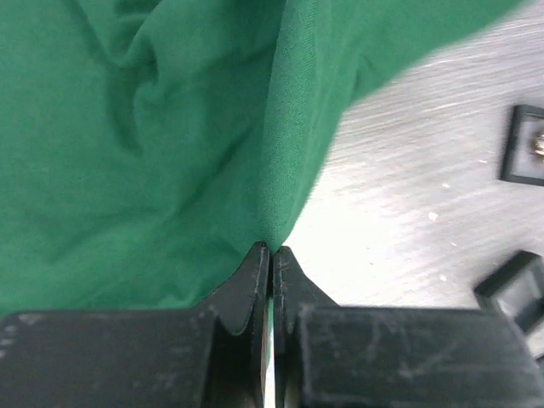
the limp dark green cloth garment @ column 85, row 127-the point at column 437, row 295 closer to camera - the limp dark green cloth garment @ column 85, row 127
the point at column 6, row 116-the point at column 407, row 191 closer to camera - the point at column 6, row 116
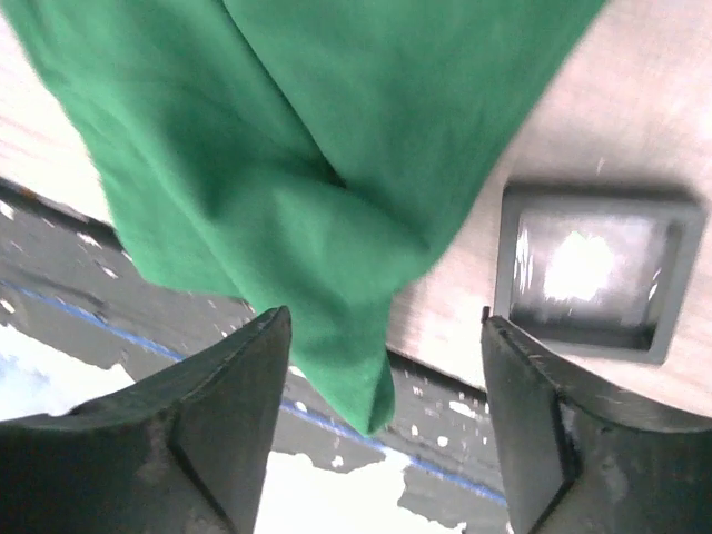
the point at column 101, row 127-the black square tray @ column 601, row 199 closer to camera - the black square tray @ column 601, row 199
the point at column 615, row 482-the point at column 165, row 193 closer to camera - the point at column 615, row 482
